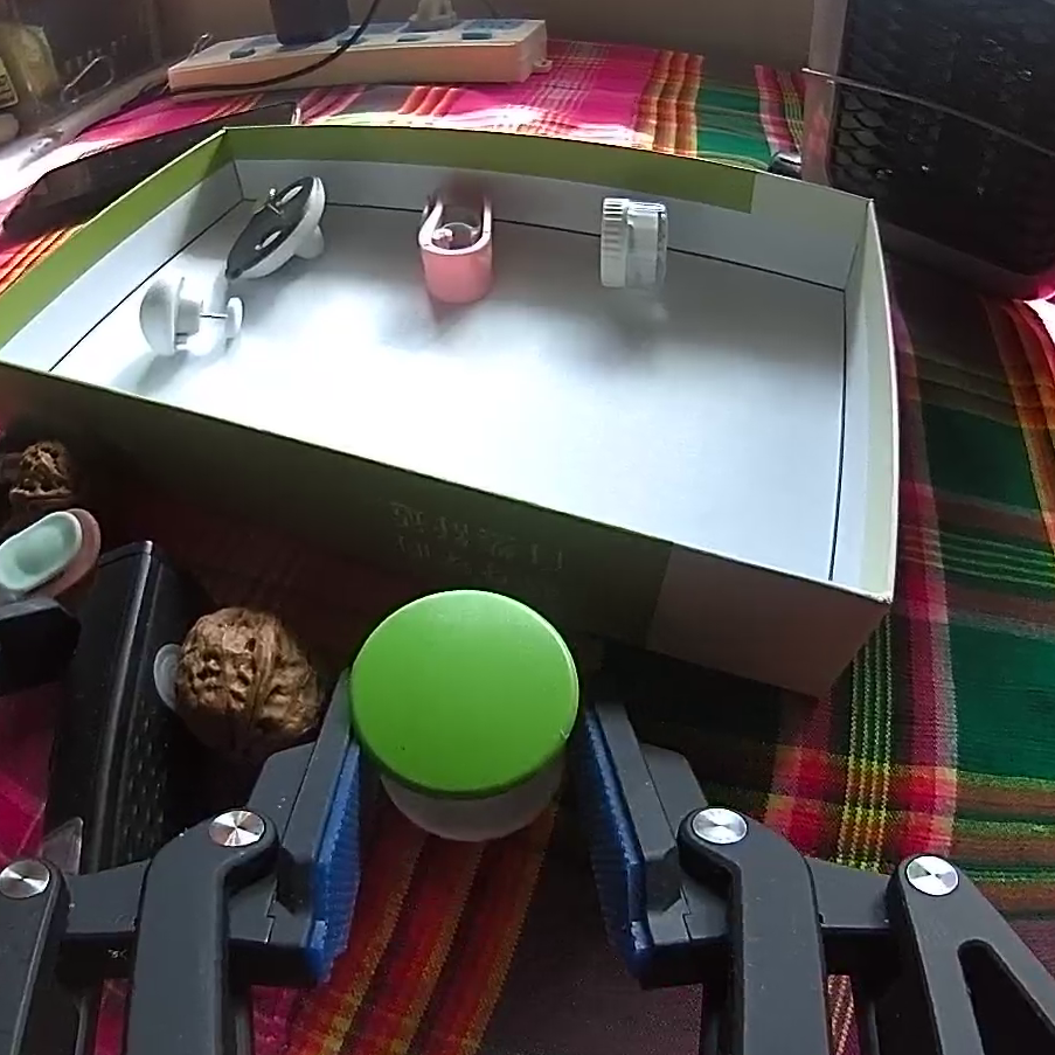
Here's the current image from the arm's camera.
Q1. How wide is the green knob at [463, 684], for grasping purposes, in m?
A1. 0.032 metres

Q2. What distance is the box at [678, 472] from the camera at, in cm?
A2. 16.2 centimetres

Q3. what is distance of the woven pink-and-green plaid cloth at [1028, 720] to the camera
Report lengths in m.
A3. 0.113 metres

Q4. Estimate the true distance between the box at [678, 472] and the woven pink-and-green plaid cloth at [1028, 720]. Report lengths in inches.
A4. 3.9 inches

